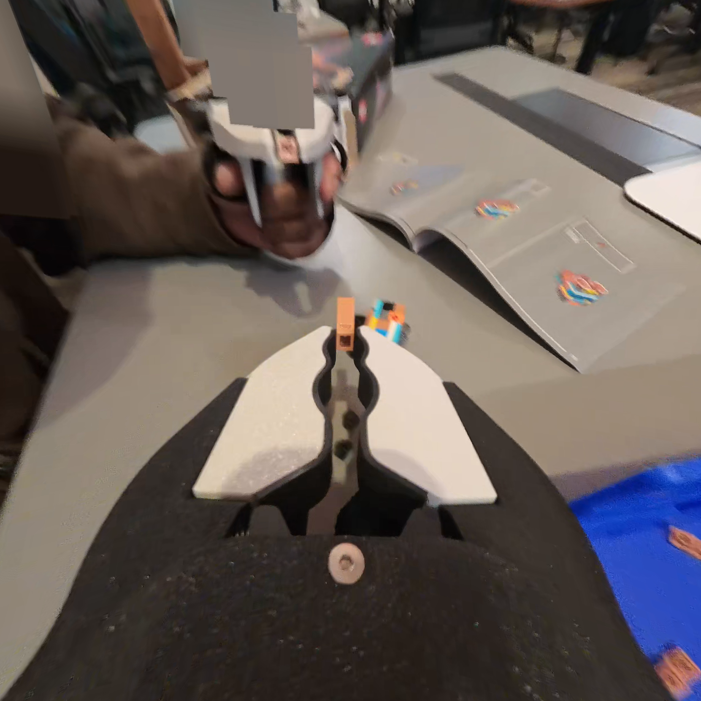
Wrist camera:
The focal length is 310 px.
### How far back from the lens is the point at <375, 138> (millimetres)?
The point at <375, 138> sits about 448 mm away.

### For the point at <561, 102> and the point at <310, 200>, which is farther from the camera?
The more distant is the point at <561, 102>.

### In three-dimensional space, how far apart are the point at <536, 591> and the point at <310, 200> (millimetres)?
Just about 234 mm.

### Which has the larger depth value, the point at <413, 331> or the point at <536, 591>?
The point at <413, 331> is further away.

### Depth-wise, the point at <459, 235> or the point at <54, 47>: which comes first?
The point at <459, 235>, it seems.

